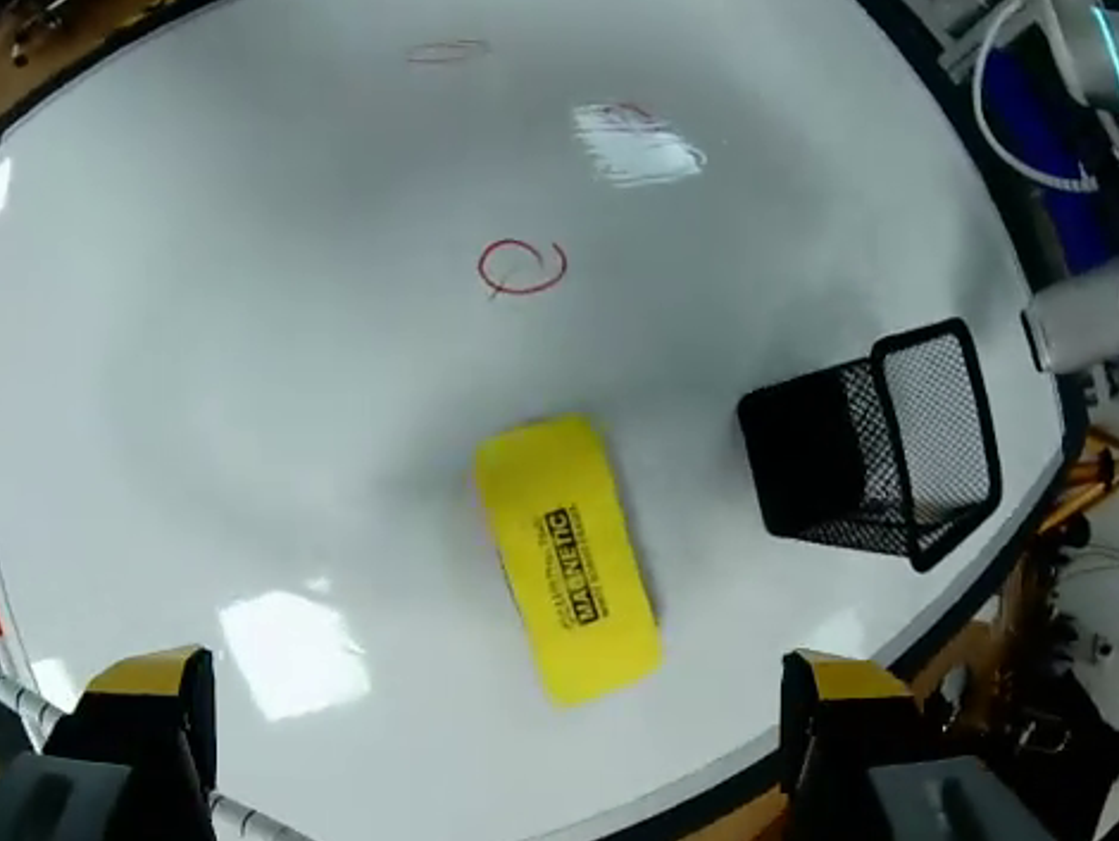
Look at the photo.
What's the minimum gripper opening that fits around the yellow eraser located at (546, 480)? 4.9 centimeters
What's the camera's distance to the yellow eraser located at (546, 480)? 18.7 centimeters
